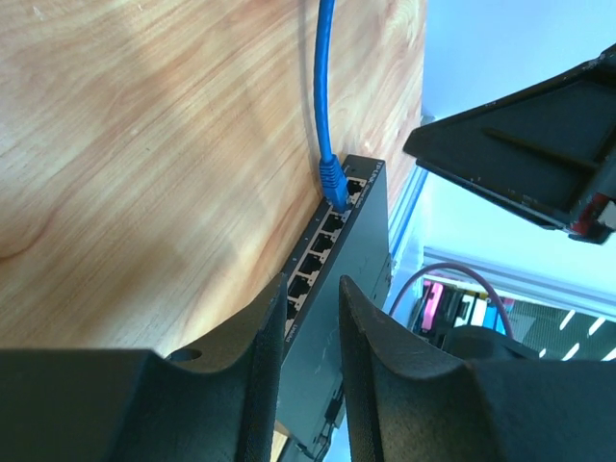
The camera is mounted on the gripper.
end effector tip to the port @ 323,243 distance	62 mm
